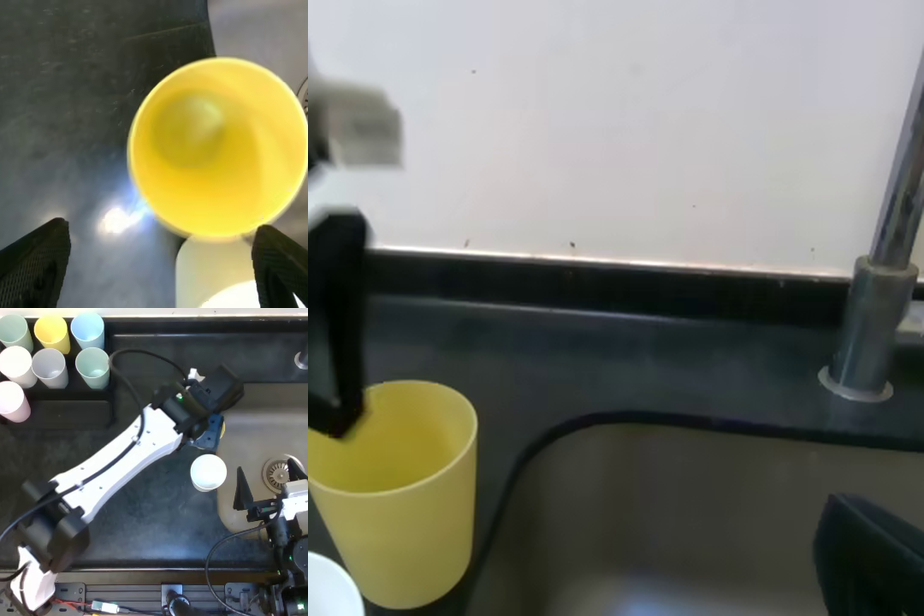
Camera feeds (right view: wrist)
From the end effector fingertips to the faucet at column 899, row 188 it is 0.330m.
